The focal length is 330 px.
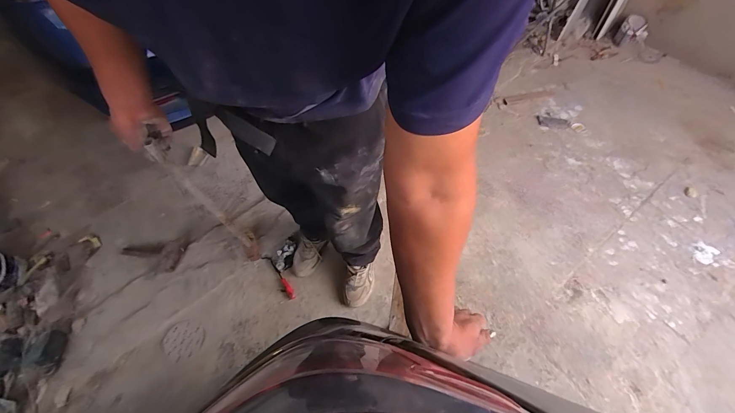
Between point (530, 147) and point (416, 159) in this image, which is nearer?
point (416, 159)

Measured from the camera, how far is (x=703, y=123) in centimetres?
156.3

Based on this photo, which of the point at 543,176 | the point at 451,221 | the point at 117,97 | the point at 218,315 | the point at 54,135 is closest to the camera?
the point at 451,221

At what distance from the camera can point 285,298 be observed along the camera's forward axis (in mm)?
1271

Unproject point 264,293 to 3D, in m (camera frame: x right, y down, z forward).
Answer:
(-0.403, 0.342, 1.298)

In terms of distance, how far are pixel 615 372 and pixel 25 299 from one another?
2.106m

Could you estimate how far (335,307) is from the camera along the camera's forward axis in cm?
124.1

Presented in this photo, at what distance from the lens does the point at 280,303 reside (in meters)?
1.265

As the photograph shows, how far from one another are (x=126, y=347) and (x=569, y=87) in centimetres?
230.1

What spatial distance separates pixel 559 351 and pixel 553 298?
181 millimetres

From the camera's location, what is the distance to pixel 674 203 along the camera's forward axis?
4.478 ft

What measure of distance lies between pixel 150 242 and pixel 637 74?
2.538 m

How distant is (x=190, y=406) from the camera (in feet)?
3.560

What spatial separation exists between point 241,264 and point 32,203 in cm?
111.4

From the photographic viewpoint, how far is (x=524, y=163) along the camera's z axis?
1.522m

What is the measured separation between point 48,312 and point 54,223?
48.0cm

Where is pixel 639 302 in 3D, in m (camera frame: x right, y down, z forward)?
(0.969, 0.342, 1.179)

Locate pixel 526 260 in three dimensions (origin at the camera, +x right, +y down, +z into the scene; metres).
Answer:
(0.615, 0.210, 1.286)

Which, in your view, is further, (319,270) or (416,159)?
(319,270)

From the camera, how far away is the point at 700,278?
1220mm

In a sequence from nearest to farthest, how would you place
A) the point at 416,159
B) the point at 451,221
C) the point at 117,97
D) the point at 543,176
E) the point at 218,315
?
the point at 416,159 → the point at 451,221 → the point at 117,97 → the point at 218,315 → the point at 543,176

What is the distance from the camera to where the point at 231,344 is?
1204 millimetres
